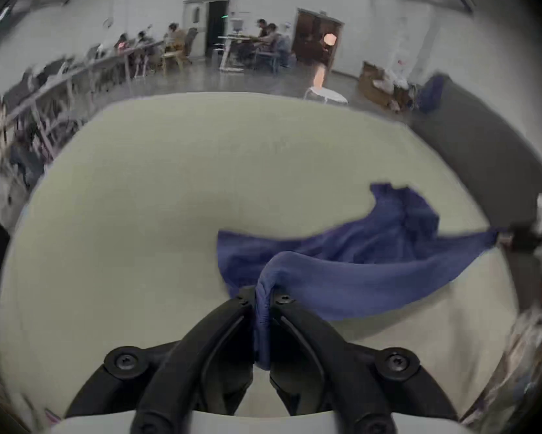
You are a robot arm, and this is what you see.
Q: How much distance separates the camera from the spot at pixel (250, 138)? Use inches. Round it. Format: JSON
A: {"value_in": 21}
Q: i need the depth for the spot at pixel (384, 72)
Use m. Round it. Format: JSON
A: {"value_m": 3.24}
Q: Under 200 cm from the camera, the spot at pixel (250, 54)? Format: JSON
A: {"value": false}
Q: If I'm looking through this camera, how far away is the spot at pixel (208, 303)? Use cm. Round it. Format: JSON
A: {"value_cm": 26}
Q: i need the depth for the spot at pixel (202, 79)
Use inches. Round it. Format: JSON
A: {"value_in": 98}
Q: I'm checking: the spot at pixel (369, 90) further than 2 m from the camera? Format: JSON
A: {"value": true}
